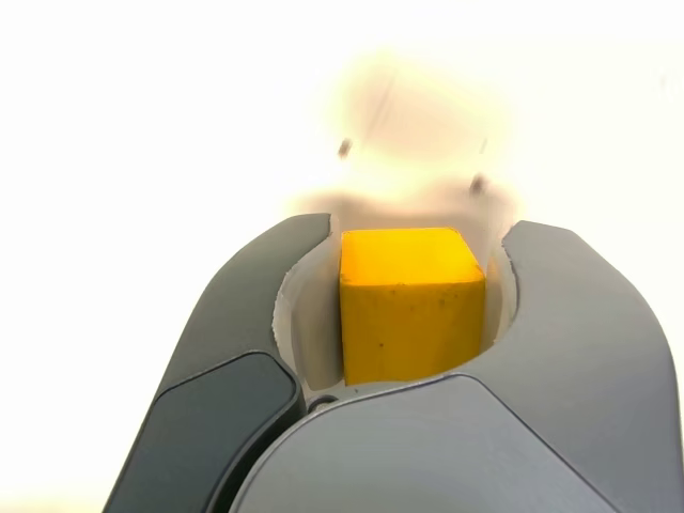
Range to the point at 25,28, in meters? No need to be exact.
0.15 meters
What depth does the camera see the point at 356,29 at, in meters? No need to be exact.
0.15 meters
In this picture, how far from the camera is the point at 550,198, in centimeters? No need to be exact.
18 centimeters
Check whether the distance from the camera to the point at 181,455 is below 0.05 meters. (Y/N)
N
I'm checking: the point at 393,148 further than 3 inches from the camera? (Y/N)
Y
